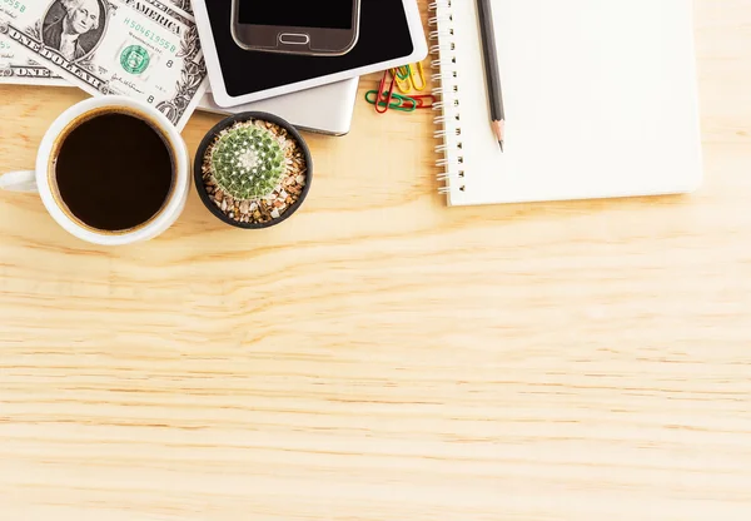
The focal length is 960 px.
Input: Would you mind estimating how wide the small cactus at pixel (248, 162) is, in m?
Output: 0.038 m
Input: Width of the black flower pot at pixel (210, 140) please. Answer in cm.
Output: 6.4 cm
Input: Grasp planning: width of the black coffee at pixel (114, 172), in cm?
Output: 6.3 cm
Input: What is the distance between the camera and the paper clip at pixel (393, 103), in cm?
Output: 55.9 cm
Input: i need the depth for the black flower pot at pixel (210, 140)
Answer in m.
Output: 0.519 m
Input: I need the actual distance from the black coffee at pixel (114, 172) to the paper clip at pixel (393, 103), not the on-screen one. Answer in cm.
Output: 16.3 cm
